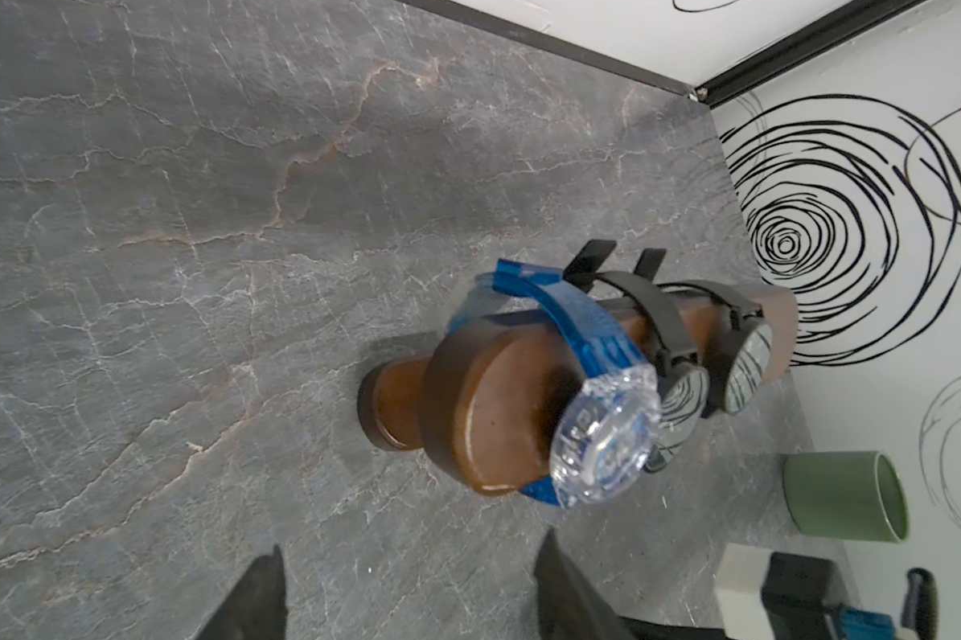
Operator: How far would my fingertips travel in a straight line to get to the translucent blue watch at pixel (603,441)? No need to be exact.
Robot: 8 cm
